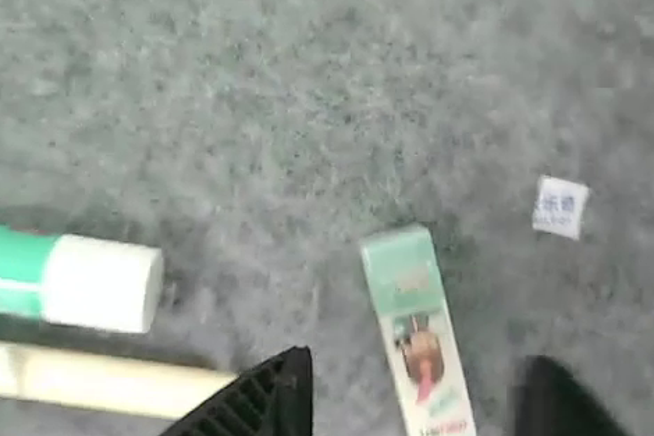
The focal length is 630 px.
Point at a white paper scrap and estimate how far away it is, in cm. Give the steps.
Location: (558, 206)
Edge pixels: (553, 233), (565, 180)
Span in pixels = √((565 - 553)² + (233 - 180)²) = 54 px
Real span ≈ 1.4 cm
Depth = focal length · real span / span in pixels = 630 · 1.4 / 54 = 16.3 cm
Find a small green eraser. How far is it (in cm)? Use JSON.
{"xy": [422, 351], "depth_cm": 16.0}
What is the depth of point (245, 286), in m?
0.164
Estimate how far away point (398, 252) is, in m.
0.157
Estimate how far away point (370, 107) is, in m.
0.159
